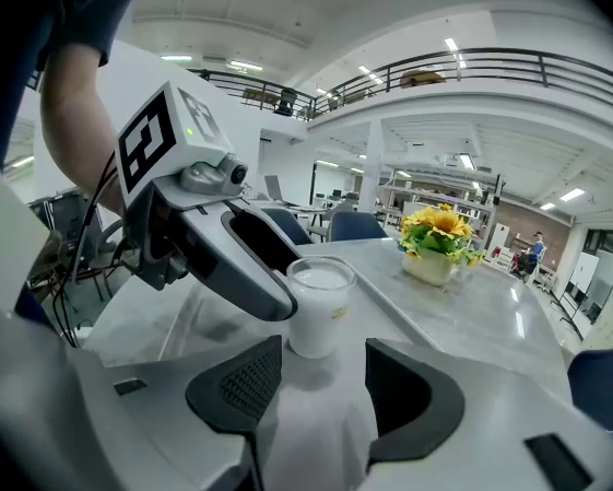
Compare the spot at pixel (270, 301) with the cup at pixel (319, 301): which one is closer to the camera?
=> spot at pixel (270, 301)
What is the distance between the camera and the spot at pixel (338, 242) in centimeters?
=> 54.7
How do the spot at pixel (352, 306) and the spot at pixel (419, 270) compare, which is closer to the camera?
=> spot at pixel (352, 306)
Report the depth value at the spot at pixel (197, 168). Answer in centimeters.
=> 10.1
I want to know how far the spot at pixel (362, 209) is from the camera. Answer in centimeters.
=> 276.5
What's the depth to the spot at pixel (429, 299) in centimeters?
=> 24.5
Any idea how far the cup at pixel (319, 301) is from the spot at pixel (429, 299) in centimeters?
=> 25.9
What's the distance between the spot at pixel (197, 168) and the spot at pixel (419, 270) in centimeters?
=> 39.9
